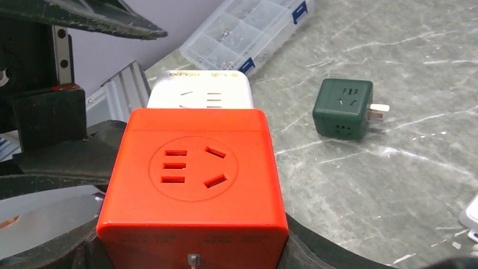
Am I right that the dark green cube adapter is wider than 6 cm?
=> Yes
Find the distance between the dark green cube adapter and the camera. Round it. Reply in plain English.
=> That's 35 cm.
